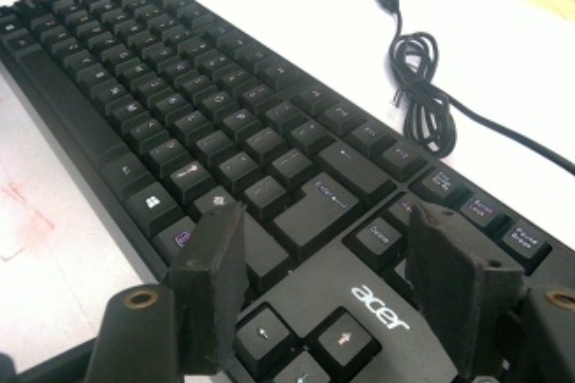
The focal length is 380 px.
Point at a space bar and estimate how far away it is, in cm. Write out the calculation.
Position in the image: (87, 127)
Opposite edges: (56, 118), (84, 97)
Size in pixels = √((84 − 56)² + (118 − 97)²) = 35 px
Actual size ≈ 1.8 cm
Depth = focal length × actual size / size in pixels = 380 × 1.8 / 35 = 19.5 cm
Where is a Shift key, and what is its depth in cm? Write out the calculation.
Position in the image: (322, 213)
Opposite edges: (301, 200), (333, 236)
Size in pixels = √((333 − 301)² + (236 − 200)²) = 48 px
Actual size ≈ 1.9 cm
Depth = focal length × actual size / size in pixels = 380 × 1.9 / 48 = 15.0 cm
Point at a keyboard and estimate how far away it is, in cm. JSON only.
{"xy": [194, 123], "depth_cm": 18.4}
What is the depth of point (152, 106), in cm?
19.6
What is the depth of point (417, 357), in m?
0.124
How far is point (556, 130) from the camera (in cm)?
22.5
